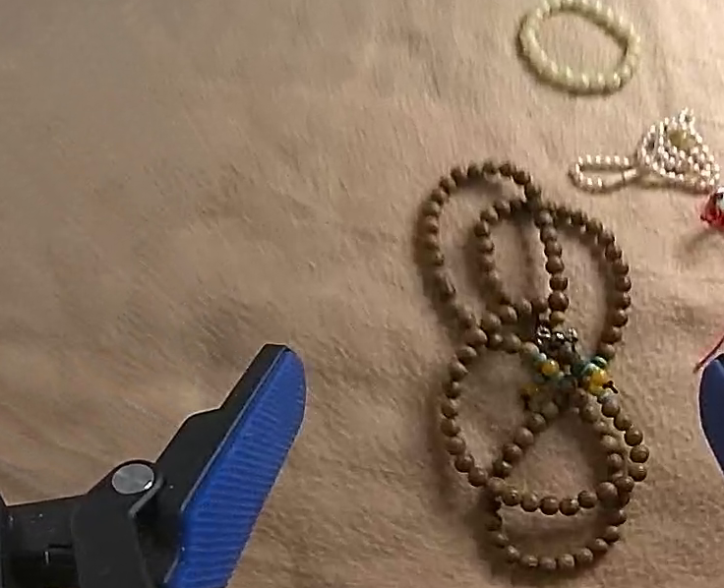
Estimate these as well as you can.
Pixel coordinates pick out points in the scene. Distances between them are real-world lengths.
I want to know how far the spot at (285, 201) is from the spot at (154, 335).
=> ~72 millimeters
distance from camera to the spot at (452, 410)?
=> ~194 millimeters
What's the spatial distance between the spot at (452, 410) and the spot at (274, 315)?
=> ~70 millimeters
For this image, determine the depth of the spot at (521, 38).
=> ~250 millimeters
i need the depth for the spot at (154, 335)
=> ~215 millimeters
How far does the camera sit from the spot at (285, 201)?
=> ~230 millimeters
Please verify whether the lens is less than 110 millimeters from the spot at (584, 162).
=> no
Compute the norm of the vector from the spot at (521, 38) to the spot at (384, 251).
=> ~121 millimeters
